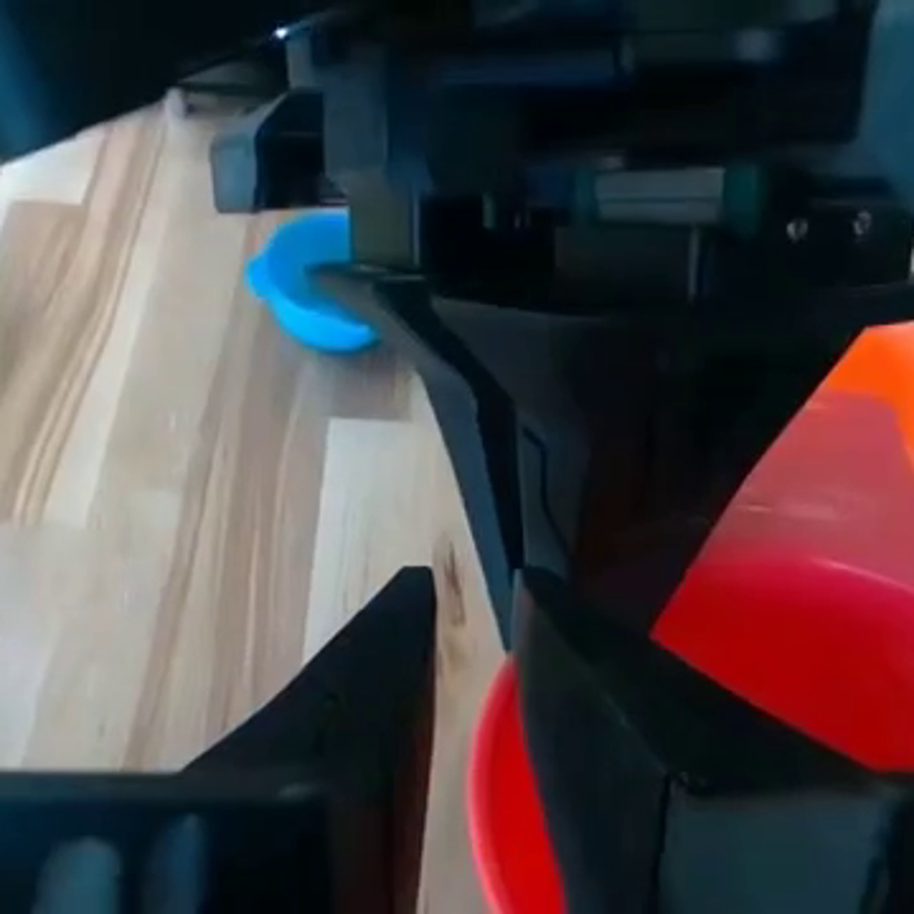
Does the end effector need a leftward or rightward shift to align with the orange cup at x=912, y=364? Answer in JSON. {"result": "right"}
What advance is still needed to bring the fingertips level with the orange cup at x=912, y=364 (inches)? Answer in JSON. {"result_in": 8.2}
